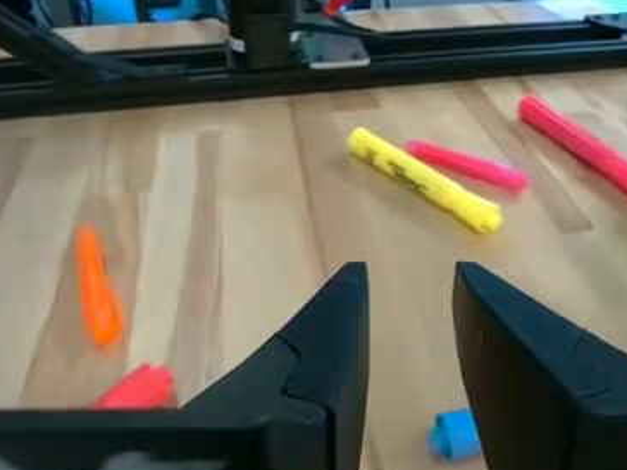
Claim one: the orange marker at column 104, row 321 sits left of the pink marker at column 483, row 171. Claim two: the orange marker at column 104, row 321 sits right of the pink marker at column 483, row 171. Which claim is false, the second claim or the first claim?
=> The second claim
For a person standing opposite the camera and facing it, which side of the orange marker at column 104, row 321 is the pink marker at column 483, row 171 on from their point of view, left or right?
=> Left
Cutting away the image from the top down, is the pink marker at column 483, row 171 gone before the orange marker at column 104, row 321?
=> Yes
